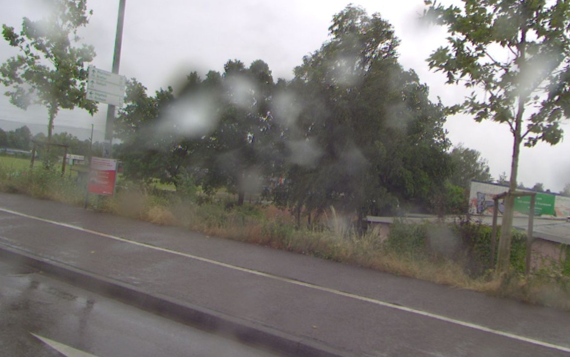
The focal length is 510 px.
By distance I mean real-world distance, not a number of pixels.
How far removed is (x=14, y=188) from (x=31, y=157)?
5.08ft

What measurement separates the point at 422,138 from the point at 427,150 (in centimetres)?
597

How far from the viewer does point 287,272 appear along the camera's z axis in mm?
7755

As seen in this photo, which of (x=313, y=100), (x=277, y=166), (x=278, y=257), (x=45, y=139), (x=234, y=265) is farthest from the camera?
(x=277, y=166)

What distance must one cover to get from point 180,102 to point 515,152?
137 ft

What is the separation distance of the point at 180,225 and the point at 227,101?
34.9 meters

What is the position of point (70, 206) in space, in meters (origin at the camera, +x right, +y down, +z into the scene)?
(-5.43, 0.68, 13.33)

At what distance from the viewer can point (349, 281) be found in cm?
748

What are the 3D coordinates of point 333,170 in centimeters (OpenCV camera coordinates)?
(374, -56, 3922)

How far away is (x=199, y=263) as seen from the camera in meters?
7.77

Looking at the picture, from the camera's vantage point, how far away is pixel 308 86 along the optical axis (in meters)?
36.3

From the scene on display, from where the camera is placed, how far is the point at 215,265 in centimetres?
770

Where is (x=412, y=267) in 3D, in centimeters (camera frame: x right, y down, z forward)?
(214, 142, 843)

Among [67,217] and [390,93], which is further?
[390,93]

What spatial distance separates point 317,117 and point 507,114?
1139 inches

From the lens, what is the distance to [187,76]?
5257 centimetres

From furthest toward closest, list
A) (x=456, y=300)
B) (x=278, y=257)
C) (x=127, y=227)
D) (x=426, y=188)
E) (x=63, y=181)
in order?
(x=426, y=188) > (x=63, y=181) > (x=127, y=227) > (x=278, y=257) > (x=456, y=300)

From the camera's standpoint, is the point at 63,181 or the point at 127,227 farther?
the point at 63,181

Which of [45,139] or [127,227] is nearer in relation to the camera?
[127,227]

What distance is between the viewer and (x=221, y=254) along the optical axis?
8.63 meters

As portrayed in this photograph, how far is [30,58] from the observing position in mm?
15977

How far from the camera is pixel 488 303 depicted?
6.98m

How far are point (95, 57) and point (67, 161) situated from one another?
355cm
